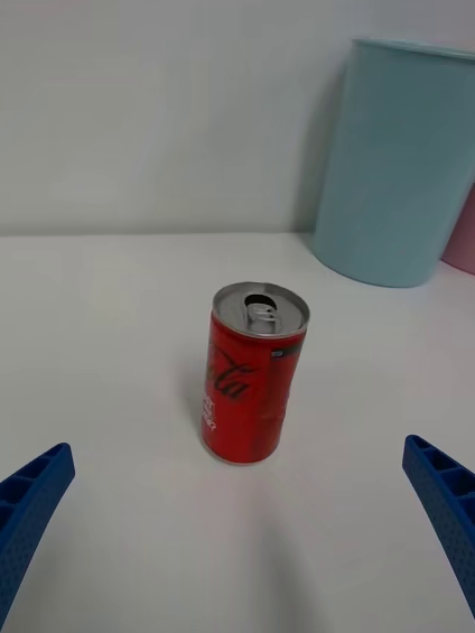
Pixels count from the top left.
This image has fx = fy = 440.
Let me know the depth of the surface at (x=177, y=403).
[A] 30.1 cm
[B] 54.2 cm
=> A
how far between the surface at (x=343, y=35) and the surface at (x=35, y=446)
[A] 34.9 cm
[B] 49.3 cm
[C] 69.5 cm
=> B
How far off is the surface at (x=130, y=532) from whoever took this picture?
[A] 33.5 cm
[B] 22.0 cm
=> B
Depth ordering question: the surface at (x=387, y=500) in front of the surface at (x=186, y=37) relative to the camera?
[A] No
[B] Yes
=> B
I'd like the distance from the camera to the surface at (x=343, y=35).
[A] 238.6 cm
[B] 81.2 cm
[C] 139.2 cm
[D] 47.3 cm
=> D
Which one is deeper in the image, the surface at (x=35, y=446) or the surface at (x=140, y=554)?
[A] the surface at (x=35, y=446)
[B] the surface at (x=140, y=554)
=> A
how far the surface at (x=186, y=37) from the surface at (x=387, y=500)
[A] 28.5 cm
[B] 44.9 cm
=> B
